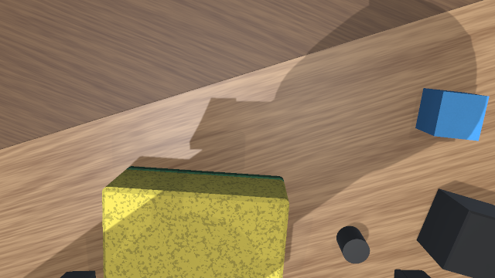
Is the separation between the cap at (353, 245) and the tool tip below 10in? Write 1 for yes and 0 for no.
1

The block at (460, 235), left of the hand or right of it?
Confirmed: right.

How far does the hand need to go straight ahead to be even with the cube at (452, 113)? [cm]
8.1cm along the approach axis.

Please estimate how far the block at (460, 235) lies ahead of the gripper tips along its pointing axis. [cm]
7.0cm more.

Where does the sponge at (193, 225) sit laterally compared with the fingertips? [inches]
Approximately 1.0in to the left.

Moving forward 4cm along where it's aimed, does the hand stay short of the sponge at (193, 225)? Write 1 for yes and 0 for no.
1

